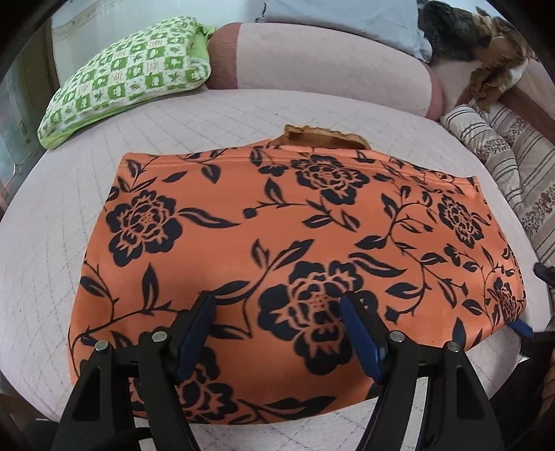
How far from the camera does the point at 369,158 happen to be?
0.753 feet

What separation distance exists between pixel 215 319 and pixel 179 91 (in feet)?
1.672

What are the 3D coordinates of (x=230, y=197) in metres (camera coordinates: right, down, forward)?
(-0.038, -0.032, 0.170)

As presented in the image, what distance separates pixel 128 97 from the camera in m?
0.314

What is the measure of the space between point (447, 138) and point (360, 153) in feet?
1.513

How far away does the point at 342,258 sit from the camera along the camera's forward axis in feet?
0.470

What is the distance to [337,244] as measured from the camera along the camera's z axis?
0.151 metres

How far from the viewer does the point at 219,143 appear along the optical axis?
0.858ft

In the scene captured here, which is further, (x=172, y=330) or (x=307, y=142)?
(x=307, y=142)

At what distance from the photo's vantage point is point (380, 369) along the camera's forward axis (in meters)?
0.061

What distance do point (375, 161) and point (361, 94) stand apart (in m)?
0.424

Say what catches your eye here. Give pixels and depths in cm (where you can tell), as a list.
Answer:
- orange garment (298,243): 14.9 cm
- green pillow (131,73)

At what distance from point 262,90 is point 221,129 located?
0.824 ft

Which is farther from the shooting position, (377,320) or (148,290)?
(148,290)

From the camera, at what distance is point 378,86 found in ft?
1.500

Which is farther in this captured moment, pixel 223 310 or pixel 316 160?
pixel 316 160

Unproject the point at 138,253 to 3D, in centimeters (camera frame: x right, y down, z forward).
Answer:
(-10.1, 1.2, 13.2)

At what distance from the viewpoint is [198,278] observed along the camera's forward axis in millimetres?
129
